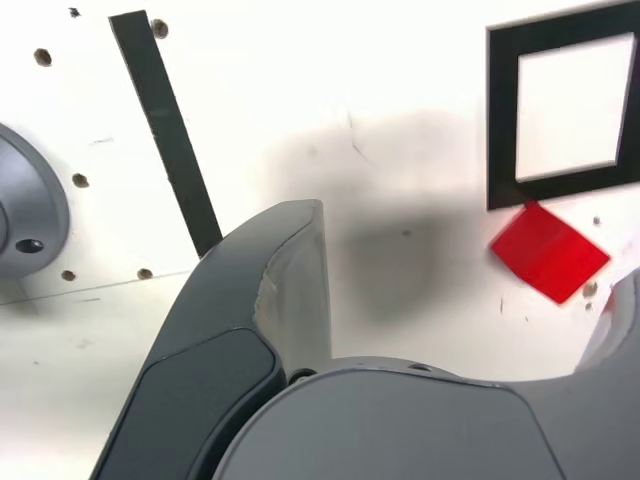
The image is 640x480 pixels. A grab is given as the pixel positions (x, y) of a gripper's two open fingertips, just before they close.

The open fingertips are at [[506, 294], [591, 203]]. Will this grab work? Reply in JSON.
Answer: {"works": true}

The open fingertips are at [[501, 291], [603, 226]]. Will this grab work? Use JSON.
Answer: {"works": true}

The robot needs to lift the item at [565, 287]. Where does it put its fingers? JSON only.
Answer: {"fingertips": [[486, 257], [593, 237]]}

